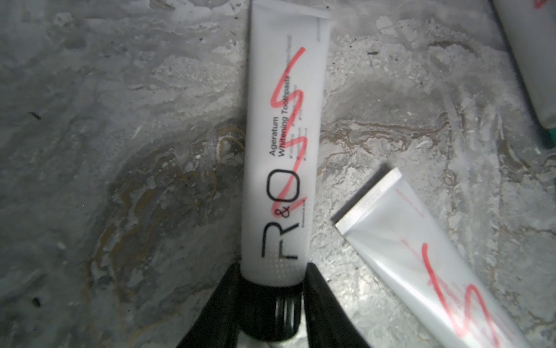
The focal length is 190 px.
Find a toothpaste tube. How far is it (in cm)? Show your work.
Location: (389, 226)
Opposite edges: (403, 301), (461, 257)
Apparent size = sqrt((461 - 403)^2 + (301 - 257)^2) = 73 px
Actual size: about 4.2 cm
Depth = focal length * actual size / apparent size = 190 * 4.2 / 73 = 10.9 cm
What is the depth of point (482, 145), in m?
0.132
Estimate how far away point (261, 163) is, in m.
0.092
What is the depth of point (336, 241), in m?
0.114
